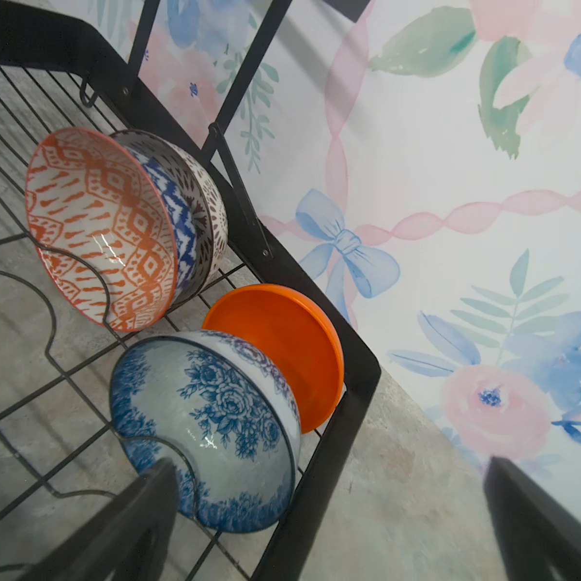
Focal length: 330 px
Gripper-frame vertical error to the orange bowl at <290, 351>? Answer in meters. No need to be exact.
The TCP, moving up or down in the tool frame to center on the orange bowl at <290, 351>, needs to go 0.06 m down.
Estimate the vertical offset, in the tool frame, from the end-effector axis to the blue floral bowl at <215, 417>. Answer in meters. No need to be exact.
In the gripper's own frame, the vertical correction needed to align with the blue floral bowl at <215, 417> is 0.08 m down.
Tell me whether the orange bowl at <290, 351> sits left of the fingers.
Yes
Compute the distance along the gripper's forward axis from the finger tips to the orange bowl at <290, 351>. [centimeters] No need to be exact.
About 14 cm, forward only.
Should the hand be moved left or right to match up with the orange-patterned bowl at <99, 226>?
From what I can see, left.
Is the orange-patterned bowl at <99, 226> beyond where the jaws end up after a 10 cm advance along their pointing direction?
Yes
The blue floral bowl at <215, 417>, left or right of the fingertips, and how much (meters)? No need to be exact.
Roughly 0.08 m to the left for the blue floral bowl at <215, 417>.
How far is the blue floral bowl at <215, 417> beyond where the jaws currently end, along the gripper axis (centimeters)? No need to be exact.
About 10 cm, forward only.
